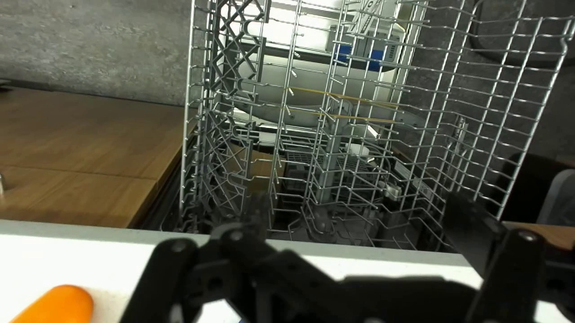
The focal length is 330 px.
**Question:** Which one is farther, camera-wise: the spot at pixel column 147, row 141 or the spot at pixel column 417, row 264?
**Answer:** The spot at pixel column 147, row 141 sits farther back.

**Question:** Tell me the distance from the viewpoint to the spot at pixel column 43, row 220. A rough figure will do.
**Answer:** About 15 in from the camera.

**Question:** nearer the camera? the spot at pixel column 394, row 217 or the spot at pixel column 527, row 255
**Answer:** The spot at pixel column 527, row 255, it seems.

